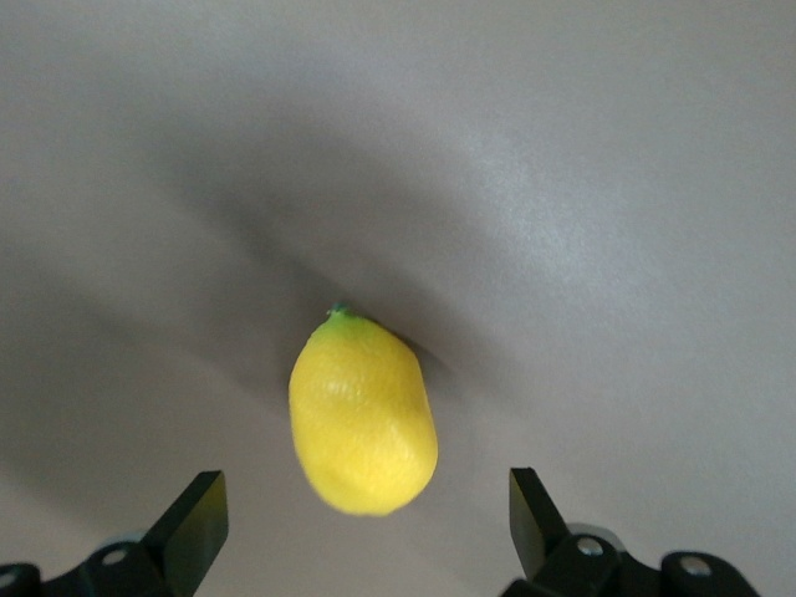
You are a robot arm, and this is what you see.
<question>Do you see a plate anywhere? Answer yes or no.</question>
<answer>no</answer>
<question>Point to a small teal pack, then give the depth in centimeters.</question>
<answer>not found</answer>
